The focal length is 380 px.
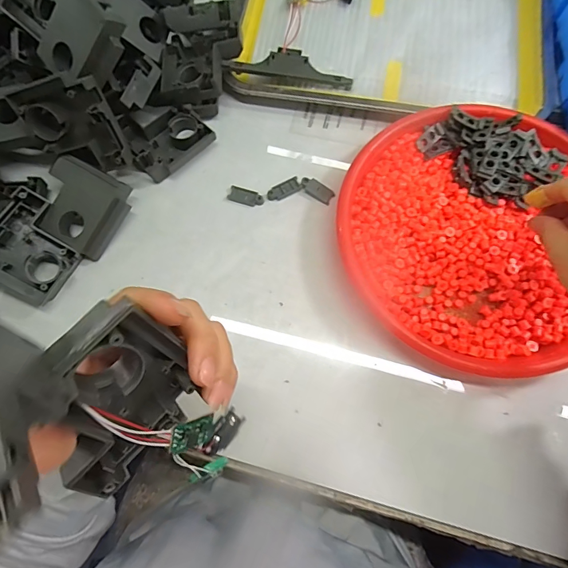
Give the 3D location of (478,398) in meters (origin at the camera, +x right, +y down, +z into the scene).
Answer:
(0.164, 0.097, 0.320)

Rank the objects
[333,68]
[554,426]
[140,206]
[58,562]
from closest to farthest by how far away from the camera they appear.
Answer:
[58,562]
[554,426]
[140,206]
[333,68]

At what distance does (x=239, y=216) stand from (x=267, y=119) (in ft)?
0.394

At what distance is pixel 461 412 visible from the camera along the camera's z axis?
31.8 centimetres

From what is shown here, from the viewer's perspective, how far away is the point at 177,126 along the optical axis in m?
0.395

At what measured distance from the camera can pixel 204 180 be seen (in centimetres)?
38.7

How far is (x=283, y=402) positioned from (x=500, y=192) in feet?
0.911

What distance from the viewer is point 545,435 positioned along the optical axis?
309 millimetres

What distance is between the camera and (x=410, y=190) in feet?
1.162

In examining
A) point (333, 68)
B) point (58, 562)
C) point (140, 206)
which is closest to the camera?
point (58, 562)

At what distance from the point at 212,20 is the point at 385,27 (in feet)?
0.656

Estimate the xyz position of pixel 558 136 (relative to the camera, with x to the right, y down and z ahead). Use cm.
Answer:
(25.7, -13.8, 35.5)

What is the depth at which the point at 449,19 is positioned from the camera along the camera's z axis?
17.30 inches

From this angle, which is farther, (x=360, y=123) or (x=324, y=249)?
(x=360, y=123)

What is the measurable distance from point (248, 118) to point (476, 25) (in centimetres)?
28.5

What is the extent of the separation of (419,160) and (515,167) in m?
0.087

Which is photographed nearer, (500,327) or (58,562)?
(58,562)

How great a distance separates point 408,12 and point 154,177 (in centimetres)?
35.6

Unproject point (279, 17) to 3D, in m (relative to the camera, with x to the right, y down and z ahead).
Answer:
(-0.006, -0.315, 0.447)

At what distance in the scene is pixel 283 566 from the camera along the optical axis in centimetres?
23.5

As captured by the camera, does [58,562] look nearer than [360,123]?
Yes

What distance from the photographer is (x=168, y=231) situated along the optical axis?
0.378 metres

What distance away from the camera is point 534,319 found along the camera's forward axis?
32.3 centimetres
